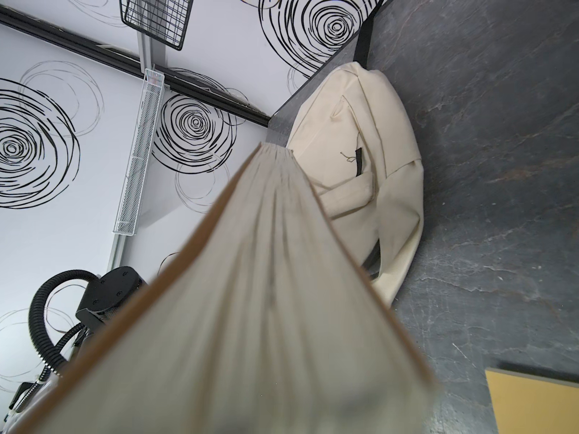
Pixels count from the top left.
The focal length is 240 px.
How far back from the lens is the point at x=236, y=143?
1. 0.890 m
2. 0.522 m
1
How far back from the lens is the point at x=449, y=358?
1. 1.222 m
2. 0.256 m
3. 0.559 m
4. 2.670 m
2
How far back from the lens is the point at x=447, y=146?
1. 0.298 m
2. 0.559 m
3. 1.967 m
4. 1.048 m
1
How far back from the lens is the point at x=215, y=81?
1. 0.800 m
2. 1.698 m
1
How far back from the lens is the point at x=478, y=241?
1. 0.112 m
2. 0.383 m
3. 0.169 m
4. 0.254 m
4
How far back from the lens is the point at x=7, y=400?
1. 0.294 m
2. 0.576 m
2
